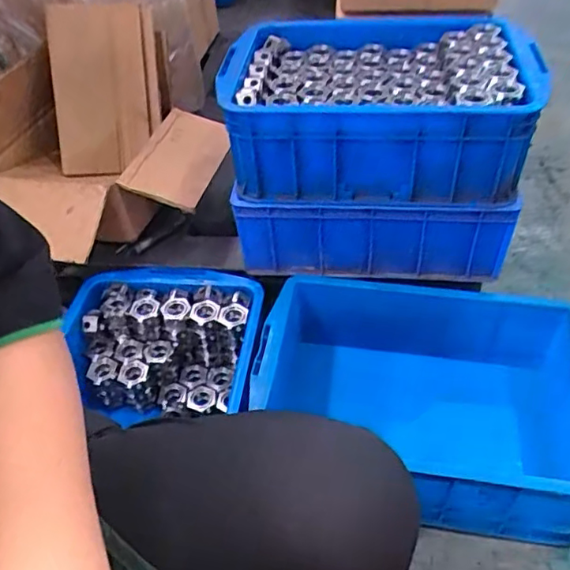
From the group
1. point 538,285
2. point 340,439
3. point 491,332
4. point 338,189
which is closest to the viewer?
point 340,439

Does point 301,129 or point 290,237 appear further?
point 290,237

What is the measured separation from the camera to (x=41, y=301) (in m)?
0.286

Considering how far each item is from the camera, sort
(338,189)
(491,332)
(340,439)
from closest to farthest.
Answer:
(340,439) → (338,189) → (491,332)

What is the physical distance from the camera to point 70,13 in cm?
111.7

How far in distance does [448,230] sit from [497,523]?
39.7 centimetres

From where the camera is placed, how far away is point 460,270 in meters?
0.863

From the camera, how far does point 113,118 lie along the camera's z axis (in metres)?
1.136

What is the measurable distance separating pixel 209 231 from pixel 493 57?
0.539 meters

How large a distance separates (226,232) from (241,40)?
1.060ft

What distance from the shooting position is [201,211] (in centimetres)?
104.9

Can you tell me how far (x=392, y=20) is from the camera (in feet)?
3.044

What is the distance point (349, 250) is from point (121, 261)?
0.405 meters

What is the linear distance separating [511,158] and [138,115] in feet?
2.206

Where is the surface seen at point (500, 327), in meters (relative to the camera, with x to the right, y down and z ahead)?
(0.336, 0.066, 0.884)

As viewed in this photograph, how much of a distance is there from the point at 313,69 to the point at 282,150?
19.7 centimetres

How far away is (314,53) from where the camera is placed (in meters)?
0.917

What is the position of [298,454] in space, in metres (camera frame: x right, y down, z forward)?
(0.008, 0.103, 0.345)

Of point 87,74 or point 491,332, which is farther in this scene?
point 87,74

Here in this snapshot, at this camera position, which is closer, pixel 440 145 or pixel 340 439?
pixel 340 439

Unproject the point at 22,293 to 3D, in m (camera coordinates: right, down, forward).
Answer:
(-0.130, 0.004, 0.281)

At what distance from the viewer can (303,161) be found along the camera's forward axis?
0.777 meters

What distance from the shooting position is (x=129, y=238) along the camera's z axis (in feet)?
3.260
